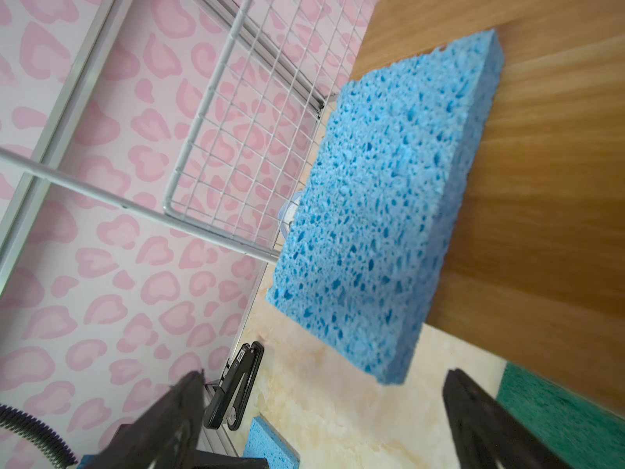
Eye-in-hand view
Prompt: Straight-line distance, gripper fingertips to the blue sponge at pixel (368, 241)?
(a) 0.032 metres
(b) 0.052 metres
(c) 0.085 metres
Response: (b) 0.052 metres

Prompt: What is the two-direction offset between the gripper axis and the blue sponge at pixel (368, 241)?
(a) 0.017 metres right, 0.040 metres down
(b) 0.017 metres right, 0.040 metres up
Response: (b) 0.017 metres right, 0.040 metres up

